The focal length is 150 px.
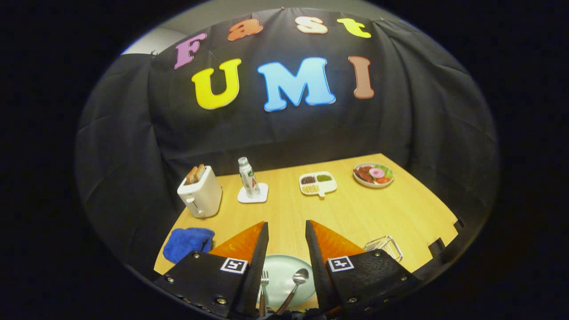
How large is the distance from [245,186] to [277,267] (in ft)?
1.207

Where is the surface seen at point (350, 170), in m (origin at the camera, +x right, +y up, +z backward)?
(0.335, -0.028, -0.737)

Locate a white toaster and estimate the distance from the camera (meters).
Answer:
(200,192), 0.422 meters

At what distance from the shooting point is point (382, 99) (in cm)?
68.8

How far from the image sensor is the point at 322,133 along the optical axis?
763mm

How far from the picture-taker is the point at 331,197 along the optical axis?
543 millimetres

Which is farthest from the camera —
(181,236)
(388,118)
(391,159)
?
(391,159)

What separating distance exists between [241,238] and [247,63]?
0.804m

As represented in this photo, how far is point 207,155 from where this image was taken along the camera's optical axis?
2.407 ft

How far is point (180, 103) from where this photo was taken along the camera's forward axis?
1.858 ft

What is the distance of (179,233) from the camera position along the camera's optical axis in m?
0.306

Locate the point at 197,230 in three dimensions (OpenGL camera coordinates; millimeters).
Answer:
(-303, -247, -372)

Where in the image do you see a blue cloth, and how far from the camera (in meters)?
(187, 242), 0.278 meters

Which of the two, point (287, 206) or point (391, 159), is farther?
point (391, 159)

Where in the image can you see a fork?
[264, 284]

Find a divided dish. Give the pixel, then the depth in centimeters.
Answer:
(317,183), 63.7 centimeters

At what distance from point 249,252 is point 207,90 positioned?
804 millimetres

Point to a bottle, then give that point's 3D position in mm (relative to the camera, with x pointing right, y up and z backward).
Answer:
[248,177], at (-148, -50, -528)

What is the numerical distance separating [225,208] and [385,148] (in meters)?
1.037

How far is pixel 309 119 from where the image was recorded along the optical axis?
2.361ft

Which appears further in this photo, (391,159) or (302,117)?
(391,159)

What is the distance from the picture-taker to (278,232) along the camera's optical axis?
0.404m

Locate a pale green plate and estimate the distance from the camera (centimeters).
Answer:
(281,266), 27.1 centimeters
